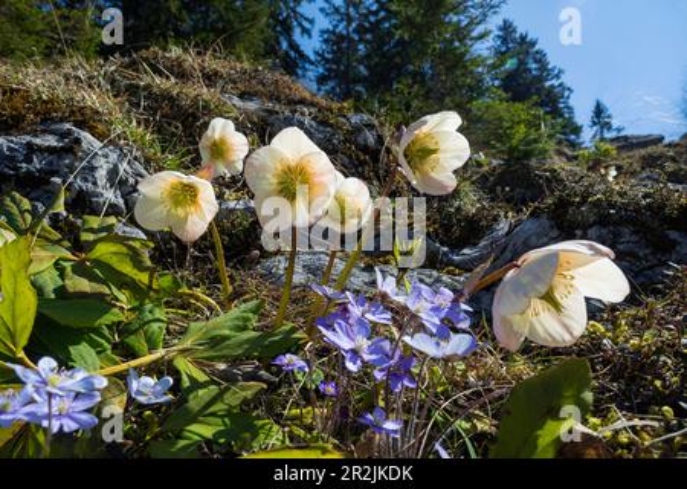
How far from the camera would you say the green leaf at (238, 336) is (centimetres)? Format: JSON
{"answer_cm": 51.8}
Estimate the camera's range to the white hellebore flower at (554, 294). Use centimetres. Format: JSON
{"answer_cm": 49.7}
